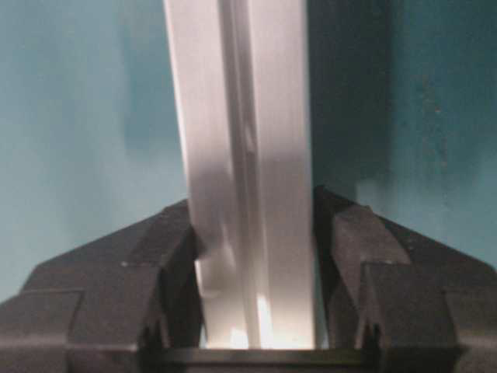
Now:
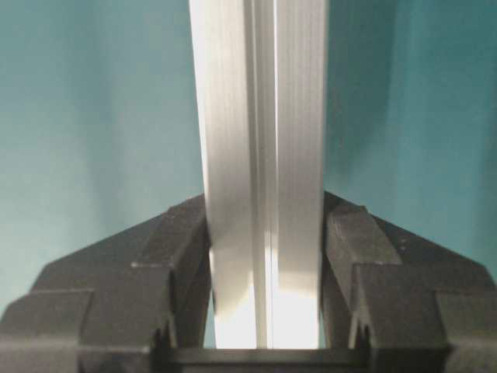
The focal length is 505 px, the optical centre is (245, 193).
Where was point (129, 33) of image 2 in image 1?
[97, 31]
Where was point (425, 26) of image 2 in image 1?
out of view
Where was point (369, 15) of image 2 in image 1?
out of view
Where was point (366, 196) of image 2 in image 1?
[495, 236]
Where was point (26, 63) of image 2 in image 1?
out of view
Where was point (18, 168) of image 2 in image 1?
out of view
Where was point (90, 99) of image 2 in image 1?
[57, 137]
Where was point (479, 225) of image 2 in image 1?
out of view
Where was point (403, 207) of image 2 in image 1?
out of view
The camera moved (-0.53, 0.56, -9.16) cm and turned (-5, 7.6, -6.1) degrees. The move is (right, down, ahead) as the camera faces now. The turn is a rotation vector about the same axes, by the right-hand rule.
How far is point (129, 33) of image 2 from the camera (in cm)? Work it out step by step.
Match in image 1: (97, 31)
Lens distortion: small
Without the rotation = (97, 31) rotated by (5, -7.6, 6.1) degrees = (37, -49)
Shift in x = 37 − 129 = -92 px
Pixels from centre = 37 − 245 = -208 px
Depth = (focal length × move right − pixels from centre × move ahead) ÷ shift = (505 × (-0.53) − (-208) × (-9.16)) ÷ (-92) = (-267.65 − 1905.28) ÷ (-92) = -2172.93 ÷ (-92) = 23.6 cm
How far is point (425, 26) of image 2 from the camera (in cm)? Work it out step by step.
Match in image 1: out of view, so can't triangulate
Depth ≈ 23.4 cm
